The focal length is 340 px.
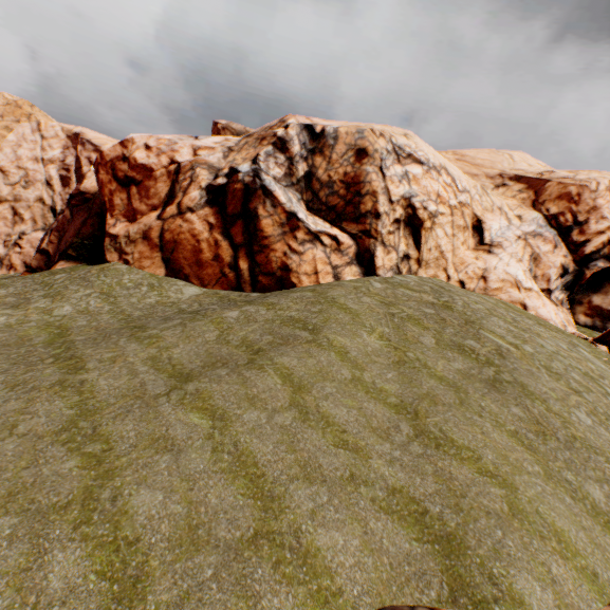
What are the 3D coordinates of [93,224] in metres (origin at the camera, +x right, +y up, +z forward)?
(-20.49, 7.76, 32.91)

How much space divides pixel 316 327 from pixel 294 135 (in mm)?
17236

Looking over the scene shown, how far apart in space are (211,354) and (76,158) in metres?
50.5

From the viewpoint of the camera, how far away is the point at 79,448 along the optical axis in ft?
29.7

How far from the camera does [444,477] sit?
9.46m

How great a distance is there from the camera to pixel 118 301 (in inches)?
878

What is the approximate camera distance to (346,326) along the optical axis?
56.1ft

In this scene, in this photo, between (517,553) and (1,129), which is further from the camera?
(1,129)

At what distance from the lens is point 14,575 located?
596cm

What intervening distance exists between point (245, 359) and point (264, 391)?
242 centimetres

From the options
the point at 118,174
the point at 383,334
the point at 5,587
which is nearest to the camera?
the point at 5,587

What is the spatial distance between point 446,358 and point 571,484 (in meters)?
6.36

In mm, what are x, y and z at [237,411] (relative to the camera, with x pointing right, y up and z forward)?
(-2189, -3459, 10837)

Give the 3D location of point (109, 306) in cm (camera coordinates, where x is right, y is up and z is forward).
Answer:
(-1257, -8, 2168)

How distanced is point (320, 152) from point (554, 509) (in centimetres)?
2484

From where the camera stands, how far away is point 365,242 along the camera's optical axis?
24182 millimetres

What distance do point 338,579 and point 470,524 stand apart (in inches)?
145

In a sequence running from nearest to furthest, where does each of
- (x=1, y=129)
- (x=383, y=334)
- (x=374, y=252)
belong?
1. (x=383, y=334)
2. (x=374, y=252)
3. (x=1, y=129)

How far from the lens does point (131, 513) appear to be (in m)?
7.32

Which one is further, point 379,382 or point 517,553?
point 379,382

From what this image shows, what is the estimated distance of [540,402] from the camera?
554 inches

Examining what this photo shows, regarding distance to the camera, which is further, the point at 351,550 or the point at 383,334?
the point at 383,334

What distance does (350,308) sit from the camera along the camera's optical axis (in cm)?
1906
